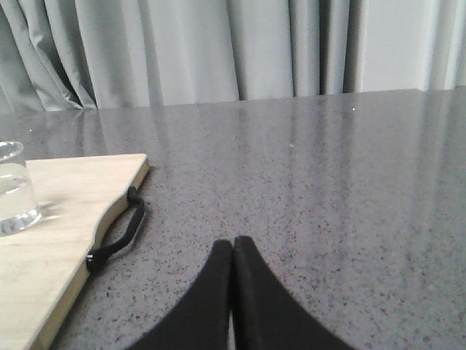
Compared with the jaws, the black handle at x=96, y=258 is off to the left.
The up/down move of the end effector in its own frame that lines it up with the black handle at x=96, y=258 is 0.078 m down.
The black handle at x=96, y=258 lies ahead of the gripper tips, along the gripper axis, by 0.118 m.
